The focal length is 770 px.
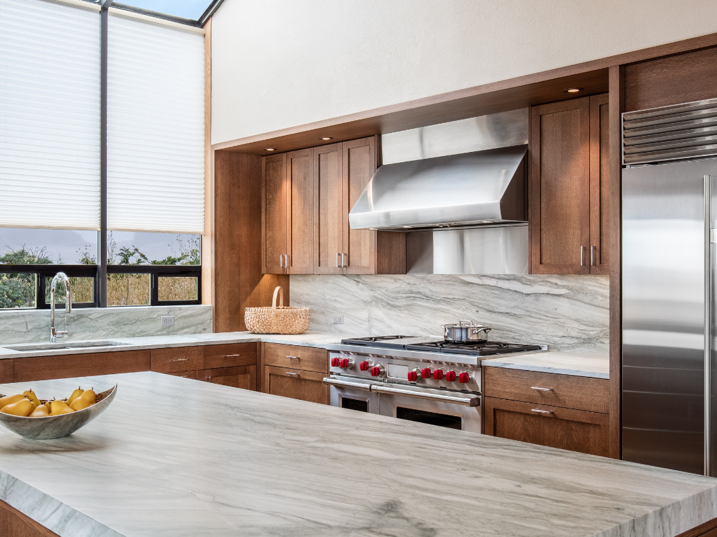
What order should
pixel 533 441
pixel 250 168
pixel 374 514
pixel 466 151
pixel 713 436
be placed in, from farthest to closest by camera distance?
pixel 250 168
pixel 466 151
pixel 533 441
pixel 713 436
pixel 374 514

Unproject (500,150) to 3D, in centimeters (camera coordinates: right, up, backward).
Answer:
(80, 67, -452)

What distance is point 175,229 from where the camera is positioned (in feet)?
18.9

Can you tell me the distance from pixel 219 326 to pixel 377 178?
1.72m

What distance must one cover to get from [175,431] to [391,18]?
132 inches

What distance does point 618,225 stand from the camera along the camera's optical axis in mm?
3586

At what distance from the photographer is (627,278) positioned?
355 centimetres

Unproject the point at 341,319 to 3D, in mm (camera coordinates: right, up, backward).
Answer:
(-136, -376, -5748)

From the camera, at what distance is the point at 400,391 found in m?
4.35

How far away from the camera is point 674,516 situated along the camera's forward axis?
146 centimetres

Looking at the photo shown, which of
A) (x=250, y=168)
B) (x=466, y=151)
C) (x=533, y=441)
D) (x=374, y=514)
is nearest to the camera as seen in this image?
(x=374, y=514)

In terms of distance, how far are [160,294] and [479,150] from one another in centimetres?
260

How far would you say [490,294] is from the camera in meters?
4.88

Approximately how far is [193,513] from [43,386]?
5.06 feet

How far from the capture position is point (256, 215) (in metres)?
6.03

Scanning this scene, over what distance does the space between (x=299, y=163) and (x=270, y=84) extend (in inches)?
24.3

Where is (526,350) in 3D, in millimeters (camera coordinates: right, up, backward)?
(914, -455, -4374)

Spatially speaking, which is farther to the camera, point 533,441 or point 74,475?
point 533,441

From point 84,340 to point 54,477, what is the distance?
372 centimetres

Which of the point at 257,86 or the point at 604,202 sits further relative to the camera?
the point at 257,86

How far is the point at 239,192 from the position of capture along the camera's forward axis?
19.5ft

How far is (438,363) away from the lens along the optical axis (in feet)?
13.8

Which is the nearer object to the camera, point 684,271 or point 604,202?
point 684,271
